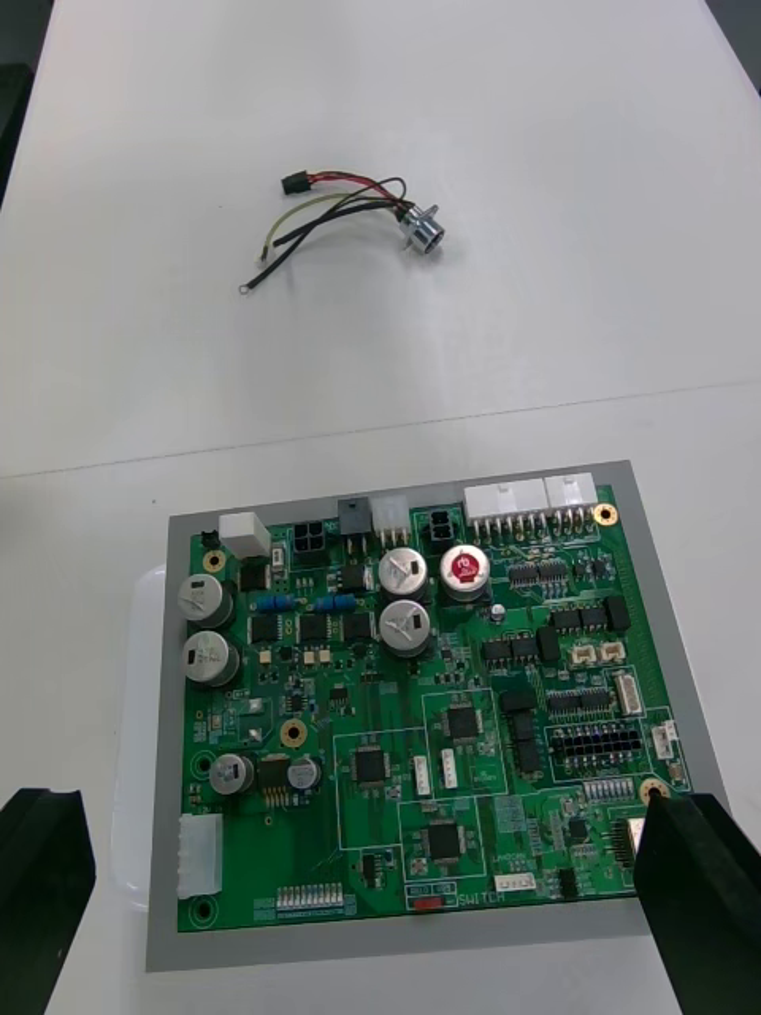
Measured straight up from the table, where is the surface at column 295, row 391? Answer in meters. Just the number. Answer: 0.000
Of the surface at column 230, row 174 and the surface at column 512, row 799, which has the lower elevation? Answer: surface at column 230, row 174
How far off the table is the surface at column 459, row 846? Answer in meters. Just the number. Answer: 0.132
